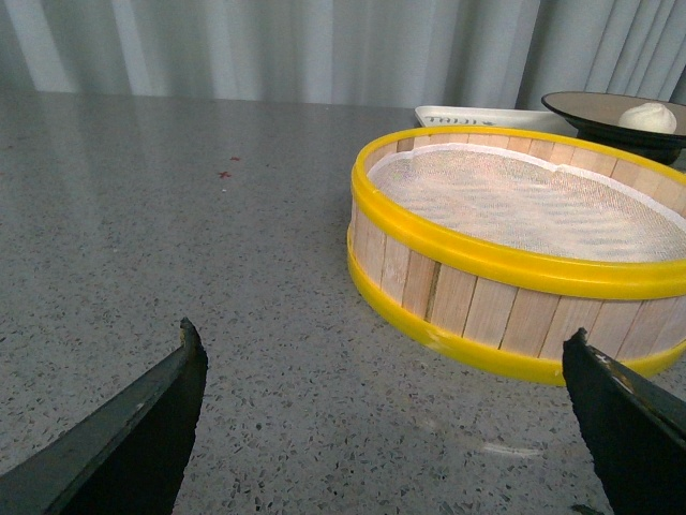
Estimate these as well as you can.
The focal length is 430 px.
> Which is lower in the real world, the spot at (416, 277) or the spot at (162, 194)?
The spot at (162, 194).
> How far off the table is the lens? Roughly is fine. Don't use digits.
Sixteen centimetres.
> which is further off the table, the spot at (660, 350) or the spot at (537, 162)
The spot at (537, 162).
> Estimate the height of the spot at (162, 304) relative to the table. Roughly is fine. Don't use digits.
Zero centimetres.
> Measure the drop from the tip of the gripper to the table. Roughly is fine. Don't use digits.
Eight centimetres.
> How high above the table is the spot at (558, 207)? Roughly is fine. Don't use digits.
Three centimetres.
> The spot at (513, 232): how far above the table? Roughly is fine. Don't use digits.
Three centimetres.
